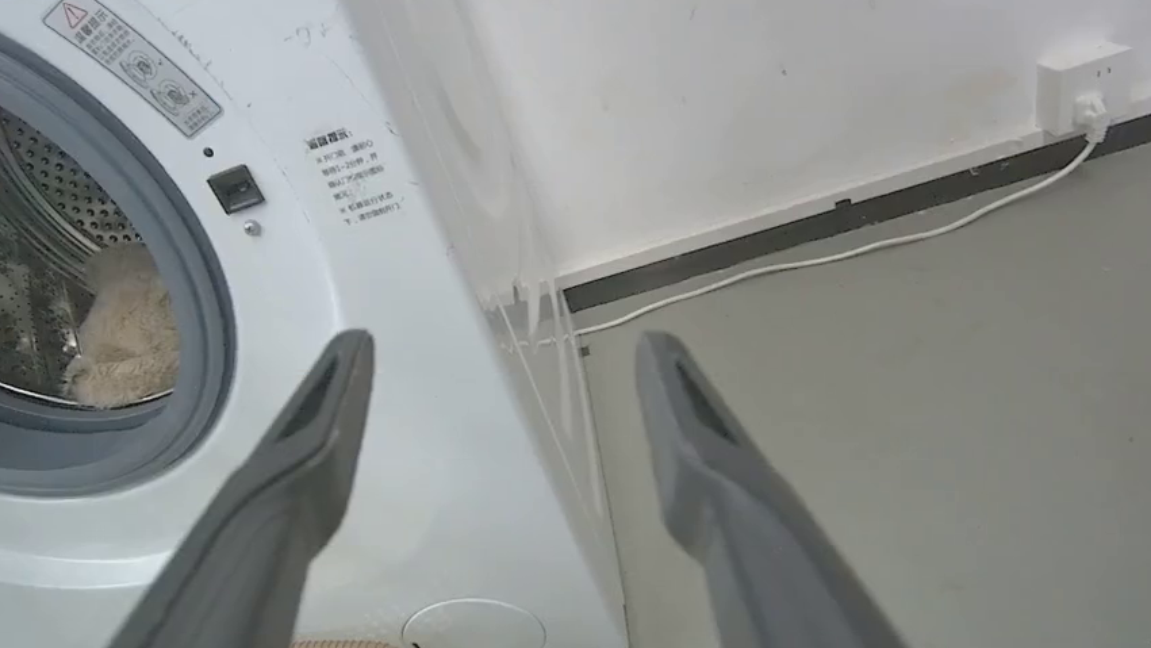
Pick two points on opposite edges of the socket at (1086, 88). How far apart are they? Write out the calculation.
Actual size: about 10.6 cm
Edges: (1038, 88), (1130, 88)
Apparent size = 1130 - 1038 = 92 px
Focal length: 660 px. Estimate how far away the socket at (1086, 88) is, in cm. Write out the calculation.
Distance from the camera = focal length * actual size / apparent size = 660 * 10.6 / 92 = 76.0 cm
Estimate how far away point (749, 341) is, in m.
0.814
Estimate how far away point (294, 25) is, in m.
0.280
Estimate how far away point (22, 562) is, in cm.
51.0
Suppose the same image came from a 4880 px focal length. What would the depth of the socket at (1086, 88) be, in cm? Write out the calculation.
Distance from the camera = focal length * actual size / apparent size = 4880 * 10.6 / 92 = 562.3 cm
